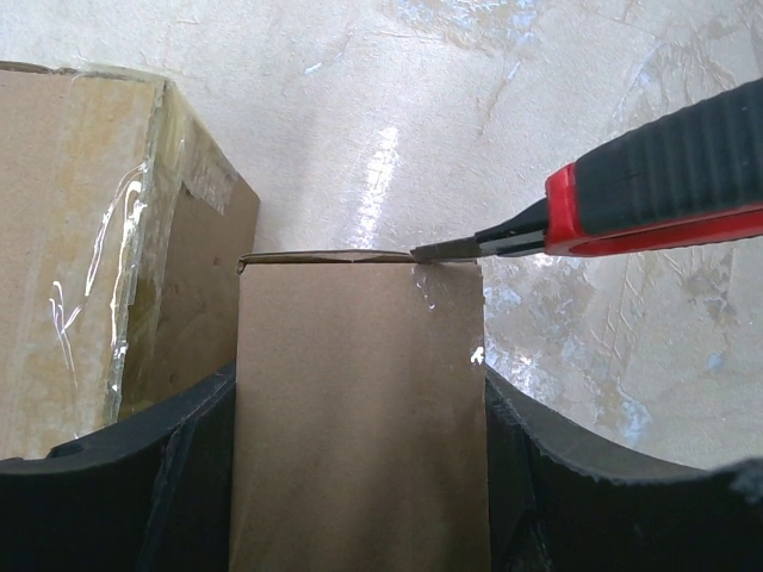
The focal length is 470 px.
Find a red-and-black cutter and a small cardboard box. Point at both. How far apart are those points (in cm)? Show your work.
Red-and-black cutter: at (674, 184), depth ≈ 6.5 cm
Small cardboard box: at (361, 453), depth ≈ 10.8 cm
Difference in the image plane ≈ 7.1 cm
Depth difference = 10.8 - 6.5 = 4.3 cm
Distance = √(difference in the image plane² + depth difference²) = √(7.1² + 4.3²) = 8.3 cm
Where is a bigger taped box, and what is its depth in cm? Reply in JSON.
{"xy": [128, 215], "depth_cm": 11.6}
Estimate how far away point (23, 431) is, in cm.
10.9
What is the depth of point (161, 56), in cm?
23.0
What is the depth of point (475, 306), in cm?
11.4
